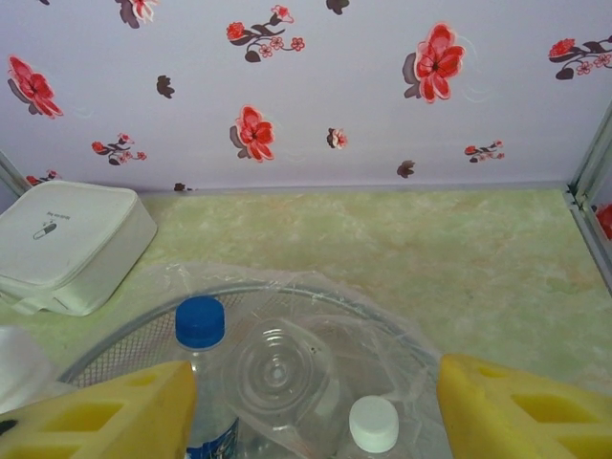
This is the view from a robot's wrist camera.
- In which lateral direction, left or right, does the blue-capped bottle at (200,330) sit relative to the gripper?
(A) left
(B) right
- A
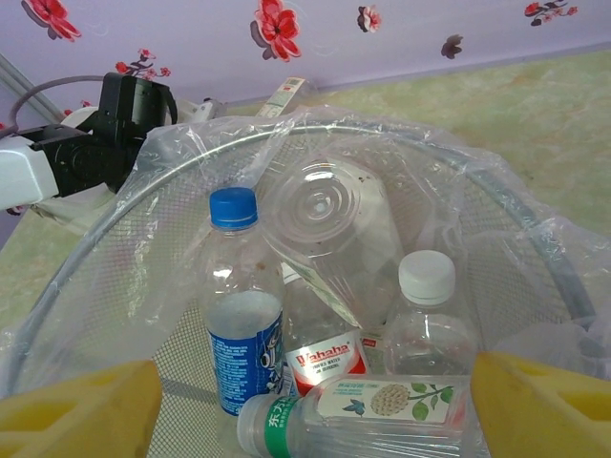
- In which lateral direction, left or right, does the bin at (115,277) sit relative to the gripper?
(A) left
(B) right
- A
